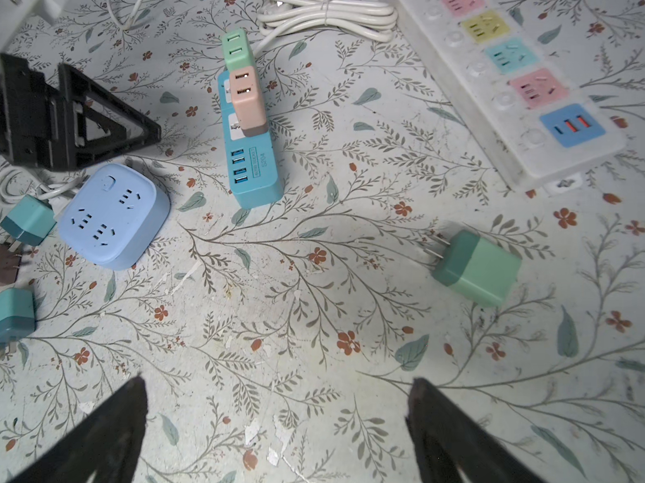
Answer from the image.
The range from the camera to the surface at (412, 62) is 13.2 in.
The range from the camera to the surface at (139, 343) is 9.7 in.
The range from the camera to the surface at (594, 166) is 10.7 in.
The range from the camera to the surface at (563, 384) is 9.1 in.
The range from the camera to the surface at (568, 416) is 8.9 in.
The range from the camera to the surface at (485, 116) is 10.7 in.
